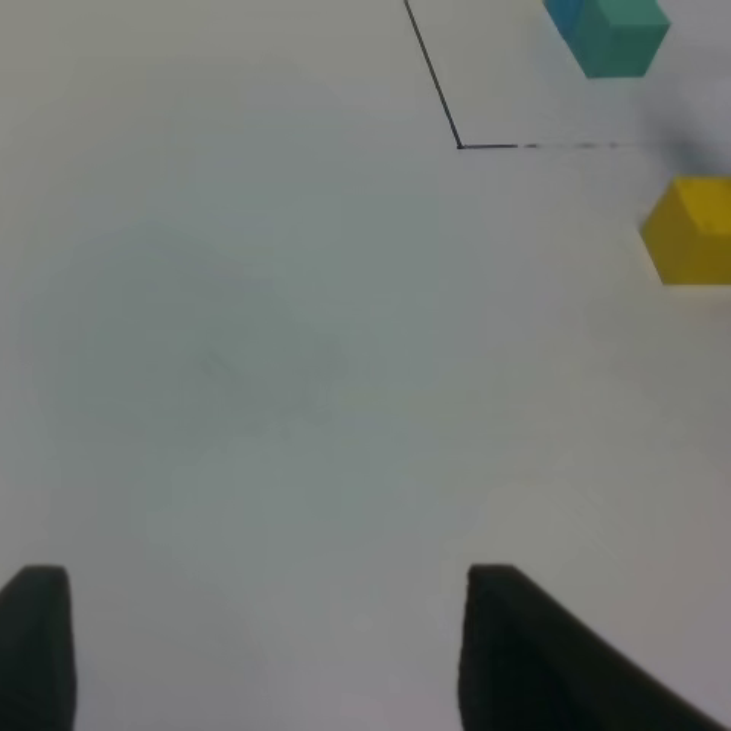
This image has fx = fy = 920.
Can you tell me the distance from the gripper's fingers to the yellow block? Tell me briefly.
422 millimeters, roughly.

